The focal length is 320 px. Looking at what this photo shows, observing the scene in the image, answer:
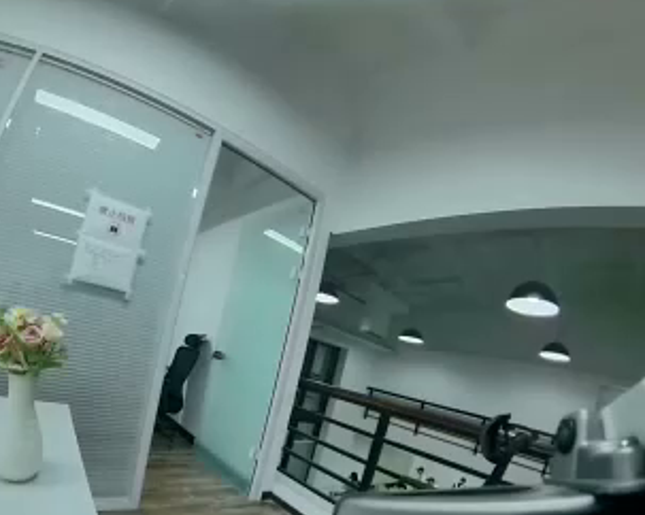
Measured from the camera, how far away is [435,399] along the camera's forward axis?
4726mm

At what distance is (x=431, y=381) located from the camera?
4.87 meters

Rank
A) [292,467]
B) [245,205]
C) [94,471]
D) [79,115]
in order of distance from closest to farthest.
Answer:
[94,471], [79,115], [292,467], [245,205]

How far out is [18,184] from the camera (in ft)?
3.57

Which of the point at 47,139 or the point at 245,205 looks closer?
the point at 47,139

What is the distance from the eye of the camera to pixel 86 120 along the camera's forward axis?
1.36 metres

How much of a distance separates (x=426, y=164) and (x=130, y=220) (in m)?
1.86

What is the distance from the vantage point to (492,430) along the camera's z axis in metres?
0.96

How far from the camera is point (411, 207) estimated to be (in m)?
2.21

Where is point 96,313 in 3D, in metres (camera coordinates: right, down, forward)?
(-1.059, 0.213, 1.268)

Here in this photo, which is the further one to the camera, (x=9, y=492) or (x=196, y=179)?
(x=196, y=179)

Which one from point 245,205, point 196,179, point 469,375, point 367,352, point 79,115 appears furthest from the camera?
point 367,352

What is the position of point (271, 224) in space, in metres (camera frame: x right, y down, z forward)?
(-0.407, -0.277, 2.686)

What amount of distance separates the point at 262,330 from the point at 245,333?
196 millimetres

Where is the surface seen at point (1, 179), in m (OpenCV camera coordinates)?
(-1.359, -0.475, 1.033)

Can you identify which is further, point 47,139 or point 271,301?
point 271,301

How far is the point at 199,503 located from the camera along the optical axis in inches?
58.04

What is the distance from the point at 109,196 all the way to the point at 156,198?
0.25 metres

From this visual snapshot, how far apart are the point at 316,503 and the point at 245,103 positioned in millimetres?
2749

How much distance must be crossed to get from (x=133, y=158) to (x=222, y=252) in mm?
1585

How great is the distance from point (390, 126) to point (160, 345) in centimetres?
228.1

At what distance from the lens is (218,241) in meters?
3.12

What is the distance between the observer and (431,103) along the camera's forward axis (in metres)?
2.44
